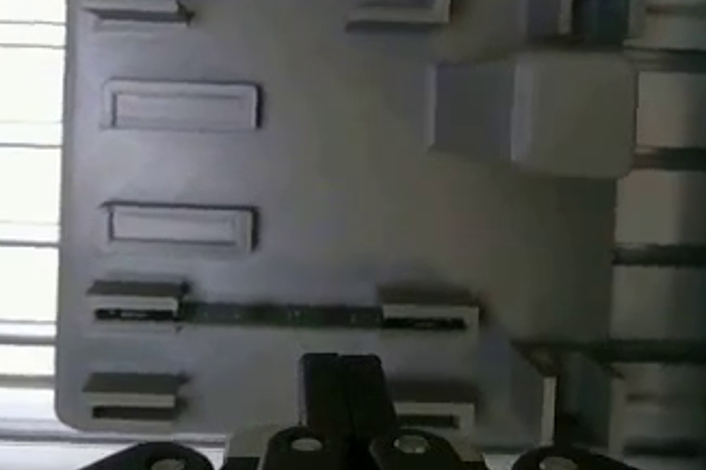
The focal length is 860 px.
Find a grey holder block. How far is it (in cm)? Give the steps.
Location: (135, 102)
Opposite edges: (102, 106), (258, 106)
Size in the image = 258 - 102 = 156 px
True size ≈ 5.9 cm
Depth = focal length × true size / size in the image = 860 × 5.9 / 156 = 32.5 cm
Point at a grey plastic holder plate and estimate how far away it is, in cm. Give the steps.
Location: (265, 211)
Opposite edges: (67, 163), (614, 185)
Size in the image = √((614 - 67)² + (185 - 163)²) = 547 px
True size ≈ 21.5 cm
Depth = focal length × true size / size in the image = 860 × 21.5 / 547 = 33.8 cm
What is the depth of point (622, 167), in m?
0.19
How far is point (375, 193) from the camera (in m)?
0.33
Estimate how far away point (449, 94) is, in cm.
29.7
